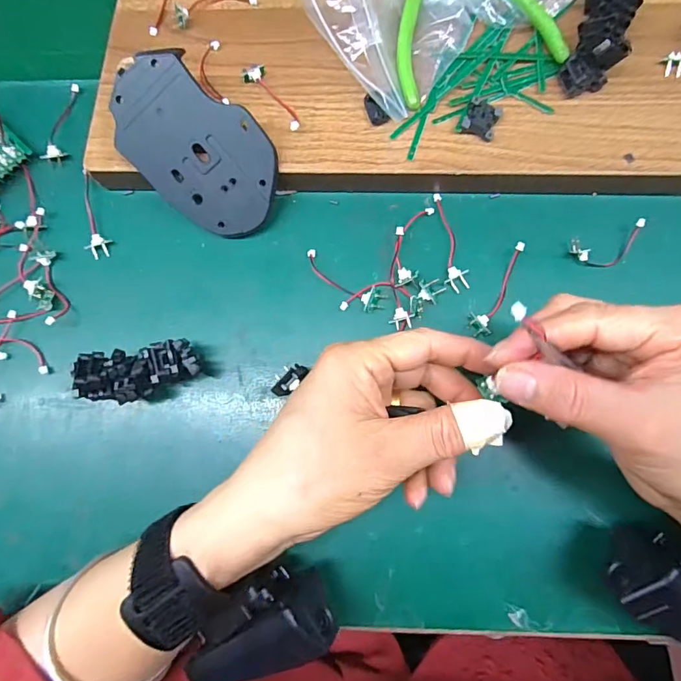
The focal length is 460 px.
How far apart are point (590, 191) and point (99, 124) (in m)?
0.32

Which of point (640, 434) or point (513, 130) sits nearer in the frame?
point (640, 434)

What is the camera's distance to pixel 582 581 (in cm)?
25.2

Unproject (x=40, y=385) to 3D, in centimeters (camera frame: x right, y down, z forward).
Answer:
(-18.3, 2.5, 29.8)

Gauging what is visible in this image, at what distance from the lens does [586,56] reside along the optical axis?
0.25 m

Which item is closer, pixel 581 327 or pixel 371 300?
pixel 581 327

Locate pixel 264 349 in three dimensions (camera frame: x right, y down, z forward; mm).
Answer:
(-46, 4, 288)

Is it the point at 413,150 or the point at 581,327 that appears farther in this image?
the point at 413,150

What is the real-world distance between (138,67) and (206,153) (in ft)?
0.19

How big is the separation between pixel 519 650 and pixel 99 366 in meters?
0.35

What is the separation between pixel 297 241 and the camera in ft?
0.97

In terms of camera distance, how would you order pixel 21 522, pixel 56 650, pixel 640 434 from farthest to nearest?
pixel 21 522
pixel 56 650
pixel 640 434

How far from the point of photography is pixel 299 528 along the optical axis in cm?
18.5

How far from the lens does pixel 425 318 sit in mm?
277

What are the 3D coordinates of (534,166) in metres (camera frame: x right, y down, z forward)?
(0.118, -0.106, 0.262)

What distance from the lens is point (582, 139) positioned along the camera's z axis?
0.26m

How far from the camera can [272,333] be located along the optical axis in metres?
0.29

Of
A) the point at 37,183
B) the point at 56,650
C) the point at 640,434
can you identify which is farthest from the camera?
the point at 37,183

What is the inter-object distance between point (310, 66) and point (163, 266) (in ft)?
0.53

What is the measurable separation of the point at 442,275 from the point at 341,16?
0.17 metres

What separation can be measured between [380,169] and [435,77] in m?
0.07

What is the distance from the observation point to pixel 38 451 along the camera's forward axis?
0.29 m

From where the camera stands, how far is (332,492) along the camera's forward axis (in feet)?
0.59
